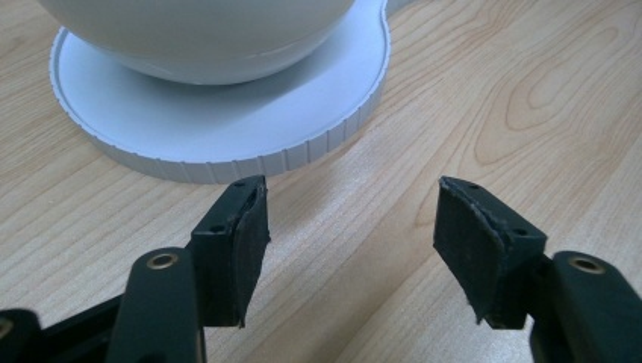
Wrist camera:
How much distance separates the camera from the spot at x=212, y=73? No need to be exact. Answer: around 12 cm
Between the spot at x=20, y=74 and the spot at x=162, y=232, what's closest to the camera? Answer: the spot at x=162, y=232
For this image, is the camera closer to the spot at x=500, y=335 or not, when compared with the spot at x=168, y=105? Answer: yes
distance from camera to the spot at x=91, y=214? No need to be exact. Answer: around 13 cm
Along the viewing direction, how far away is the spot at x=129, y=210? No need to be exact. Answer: around 13 cm
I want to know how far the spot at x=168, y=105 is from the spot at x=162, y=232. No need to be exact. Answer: around 6 cm
